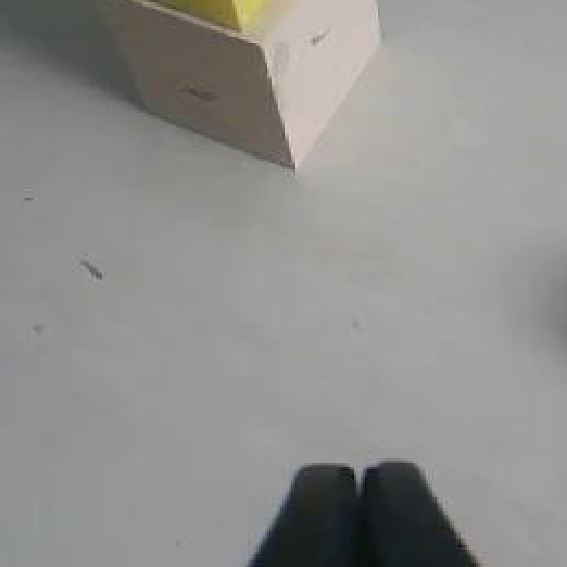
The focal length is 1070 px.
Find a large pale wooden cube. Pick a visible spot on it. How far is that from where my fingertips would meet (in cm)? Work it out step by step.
Where the fingertips would meet: pixel (359, 546), depth ≈ 12.0 cm
Large pale wooden cube: pixel (259, 87), depth ≈ 42.1 cm
Ahead = object depth - fingertip depth = 42.1 - 12.0 = 30.1 cm
Right of the fingertips ≈ -3.5 cm
Down from the fingertips ≈ -9.6 cm
Straight-line distance = sqrt(ahead^2 + right^2 + down^2) = sqrt(30.1^2 + (-3.5)^2 + (-9.6)^2) = 31.8 cm
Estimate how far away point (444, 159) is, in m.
0.46
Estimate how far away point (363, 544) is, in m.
0.10
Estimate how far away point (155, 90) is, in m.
0.47
